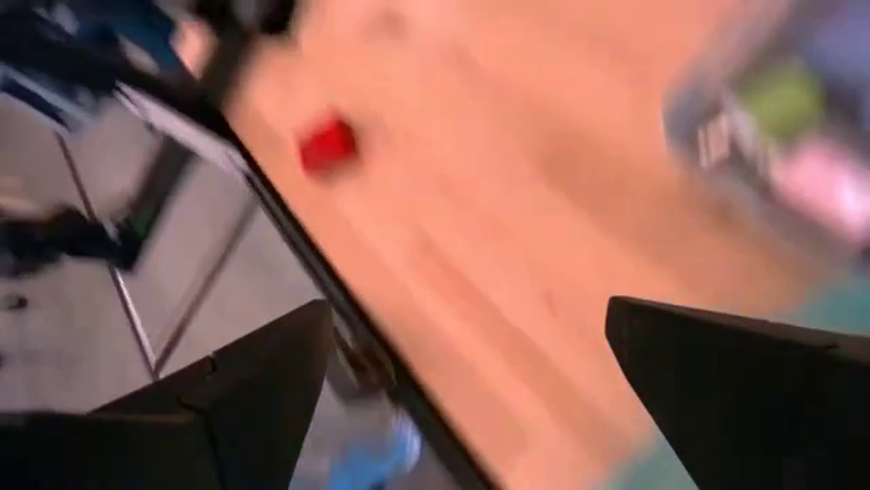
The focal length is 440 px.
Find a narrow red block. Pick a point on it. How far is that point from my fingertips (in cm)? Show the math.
Where the fingertips would meet: at (475, 319), depth ≈ 10.9 cm
Narrow red block: at (328, 149), depth ≈ 42.6 cm
Ahead = object depth − fingertip depth = 42.6 − 10.9 = 31.7 cm
Right of the fingertips ≈ -11.2 cm
Down from the fingertips ≈ -11.0 cm
Distance = √(ahead² + right² + down²) = √(31.7² + (-11.2)² + (-11.0)²) = 35.4 cm
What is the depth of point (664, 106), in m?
0.284
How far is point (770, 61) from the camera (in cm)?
25.5
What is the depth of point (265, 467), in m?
0.074
